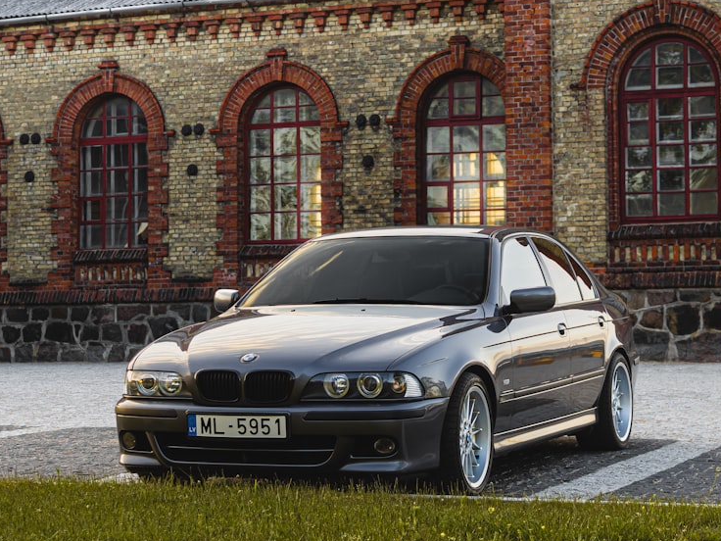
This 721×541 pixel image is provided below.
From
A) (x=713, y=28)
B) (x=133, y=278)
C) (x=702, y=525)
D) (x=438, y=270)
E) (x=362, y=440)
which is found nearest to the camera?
(x=702, y=525)

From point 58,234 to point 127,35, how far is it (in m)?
3.84

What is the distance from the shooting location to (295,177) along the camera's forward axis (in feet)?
75.1

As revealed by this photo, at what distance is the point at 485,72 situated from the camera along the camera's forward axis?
2154 centimetres

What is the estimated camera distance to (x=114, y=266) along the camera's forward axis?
23458mm

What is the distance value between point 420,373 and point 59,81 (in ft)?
62.3

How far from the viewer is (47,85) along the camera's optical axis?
79.4 ft

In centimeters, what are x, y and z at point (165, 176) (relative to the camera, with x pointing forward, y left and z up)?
(2334, 350, 167)

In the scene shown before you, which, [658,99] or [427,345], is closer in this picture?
[427,345]

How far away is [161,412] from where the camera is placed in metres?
6.75

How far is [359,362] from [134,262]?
1732 cm

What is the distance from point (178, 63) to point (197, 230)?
306 cm

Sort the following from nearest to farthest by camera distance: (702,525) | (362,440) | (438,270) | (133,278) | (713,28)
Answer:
(702,525) < (362,440) < (438,270) < (713,28) < (133,278)

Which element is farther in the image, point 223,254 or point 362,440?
point 223,254

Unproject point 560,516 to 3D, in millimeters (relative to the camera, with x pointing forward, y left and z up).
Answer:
(5576, -852, -1044)

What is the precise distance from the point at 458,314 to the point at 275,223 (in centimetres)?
1583

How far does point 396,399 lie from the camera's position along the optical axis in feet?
21.1

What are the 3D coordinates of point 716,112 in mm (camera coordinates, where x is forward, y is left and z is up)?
(19694, -5342, 2374)

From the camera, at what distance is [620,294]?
1963 centimetres

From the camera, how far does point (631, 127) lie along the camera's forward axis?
2001cm

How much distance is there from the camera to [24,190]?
24197mm

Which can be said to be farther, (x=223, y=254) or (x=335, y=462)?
(x=223, y=254)

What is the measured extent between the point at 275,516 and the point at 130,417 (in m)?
1.52
